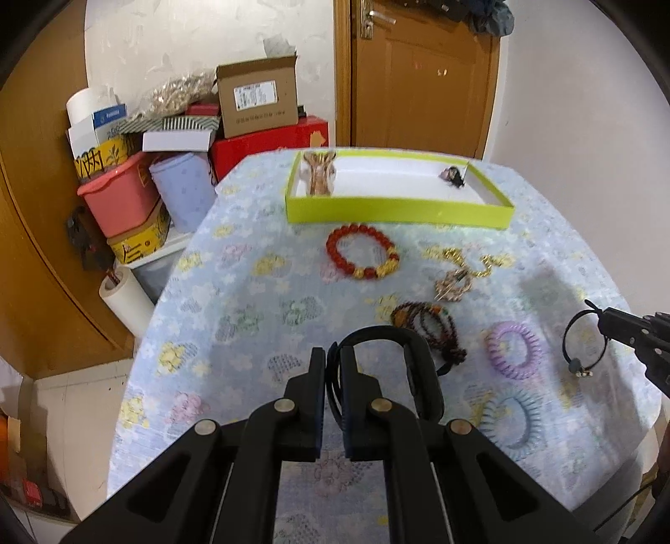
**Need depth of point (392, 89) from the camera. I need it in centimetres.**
Around 80.6 cm.

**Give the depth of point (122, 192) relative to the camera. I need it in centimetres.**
Around 52.2 cm.

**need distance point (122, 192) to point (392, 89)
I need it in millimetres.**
Roughly 1050 mm.

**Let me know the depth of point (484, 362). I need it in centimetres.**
Its depth is about 15.9 cm.

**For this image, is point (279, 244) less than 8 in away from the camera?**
Nope.

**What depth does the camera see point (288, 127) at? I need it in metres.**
The camera is 0.714 m from point (288, 127).

